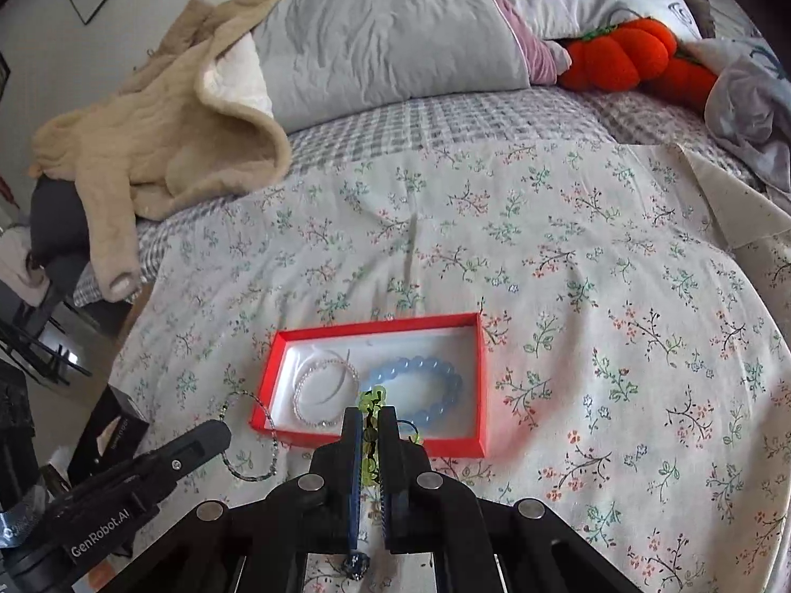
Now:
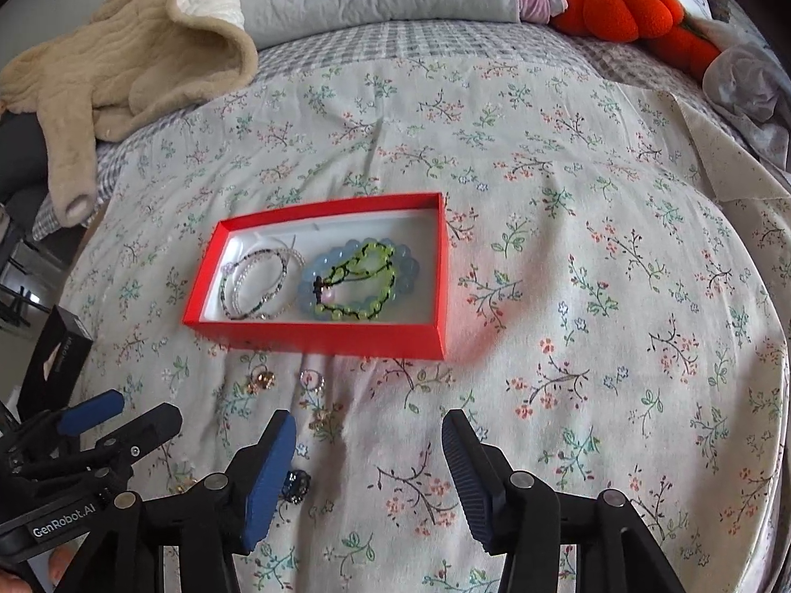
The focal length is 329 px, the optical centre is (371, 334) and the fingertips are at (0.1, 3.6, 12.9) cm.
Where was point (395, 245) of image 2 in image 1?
[440, 363]
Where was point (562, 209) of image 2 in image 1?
[586, 302]
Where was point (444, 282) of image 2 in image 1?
[484, 387]
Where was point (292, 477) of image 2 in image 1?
[355, 559]
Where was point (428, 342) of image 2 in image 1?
[471, 446]
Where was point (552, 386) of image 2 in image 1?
[578, 471]
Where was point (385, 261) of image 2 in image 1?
[432, 378]
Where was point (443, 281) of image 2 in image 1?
[483, 387]
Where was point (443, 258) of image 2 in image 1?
[481, 365]
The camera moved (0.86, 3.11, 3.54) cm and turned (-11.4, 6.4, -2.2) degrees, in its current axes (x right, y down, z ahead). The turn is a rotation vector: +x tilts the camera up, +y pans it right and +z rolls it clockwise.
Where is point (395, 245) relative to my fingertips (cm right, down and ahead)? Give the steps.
Same point in image 1: (440, 363)
Lens distortion: small
Corrected for the turn = (440, 363) rotated by (11.4, -6.4, 2.2) degrees = (402, 299)
Parallax in y = 299 - 245 = 54 px
Pixels from centre = 299 - 334 = -35 px
Depth = (focal length * move down - pixels from centre * move ahead) / parallax = (329 * 3.11 - (-35) * 3.54) / 54 = (1023.19 - (-123.9)) / 54 = 1147.09 / 54 = 21.2 cm
Right of the camera ~ 1.6 cm
Down from the camera ~ -5.9 cm
From the fingertips = (right, down, depth) - fingertips = (1.6, -5.9, 21.2) - (0.1, 3.6, 12.9) = (1.5, -9.5, 8.3) cm
If I closed now, would that point be between the fingertips? no
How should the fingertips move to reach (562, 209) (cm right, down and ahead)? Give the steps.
Same point in image 1: (586, 302)
Lens distortion: too large to triangulate
Depth ~ 23.1 cm
Right of the camera ~ 16.3 cm
Down from the camera ~ -10.7 cm
From the fingertips = (right, down, depth) - fingertips = (16.3, -10.7, 23.1) - (0.1, 3.6, 12.9) = (16.2, -14.3, 10.2) cm
If I closed now, would that point be between the fingertips? no
